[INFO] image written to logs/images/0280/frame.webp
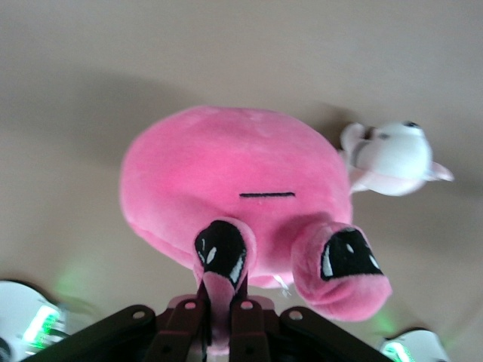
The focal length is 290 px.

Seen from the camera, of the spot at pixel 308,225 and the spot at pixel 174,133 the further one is the spot at pixel 174,133.
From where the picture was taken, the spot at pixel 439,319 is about 84 cm away.
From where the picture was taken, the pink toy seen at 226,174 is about 18 cm away.
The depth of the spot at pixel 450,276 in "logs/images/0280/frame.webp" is 76 cm.
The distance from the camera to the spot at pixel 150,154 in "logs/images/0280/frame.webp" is 20 cm.
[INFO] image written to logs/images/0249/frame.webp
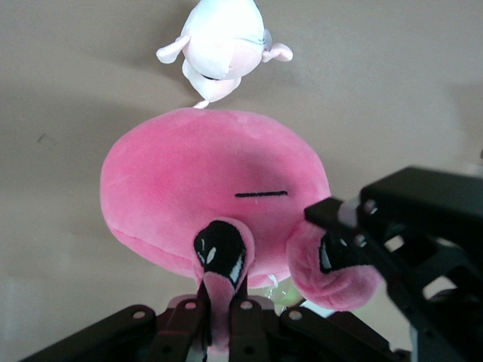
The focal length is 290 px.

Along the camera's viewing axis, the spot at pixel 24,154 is 47 cm out.
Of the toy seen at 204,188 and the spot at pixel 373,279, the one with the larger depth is the toy seen at 204,188.
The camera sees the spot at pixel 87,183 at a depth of 51 cm.
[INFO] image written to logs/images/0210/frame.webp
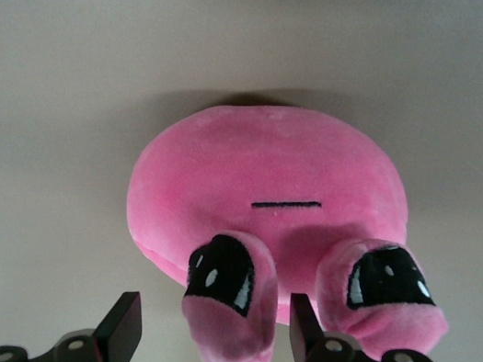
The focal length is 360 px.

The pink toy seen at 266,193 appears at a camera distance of 18 cm.
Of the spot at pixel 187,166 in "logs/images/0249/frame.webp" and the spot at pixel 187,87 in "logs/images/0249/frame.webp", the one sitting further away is the spot at pixel 187,87 in "logs/images/0249/frame.webp".
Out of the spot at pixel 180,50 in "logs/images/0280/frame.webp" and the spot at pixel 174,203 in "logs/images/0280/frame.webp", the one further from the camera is the spot at pixel 180,50 in "logs/images/0280/frame.webp".
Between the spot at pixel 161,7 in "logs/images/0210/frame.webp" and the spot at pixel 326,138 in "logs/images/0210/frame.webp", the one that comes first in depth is the spot at pixel 326,138 in "logs/images/0210/frame.webp".
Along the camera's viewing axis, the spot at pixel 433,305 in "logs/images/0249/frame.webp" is 12 cm out.
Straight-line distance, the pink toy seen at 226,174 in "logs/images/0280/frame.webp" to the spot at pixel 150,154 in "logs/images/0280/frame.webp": 6 cm.
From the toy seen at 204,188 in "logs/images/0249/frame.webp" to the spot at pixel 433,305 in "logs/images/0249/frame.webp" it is 13 cm.
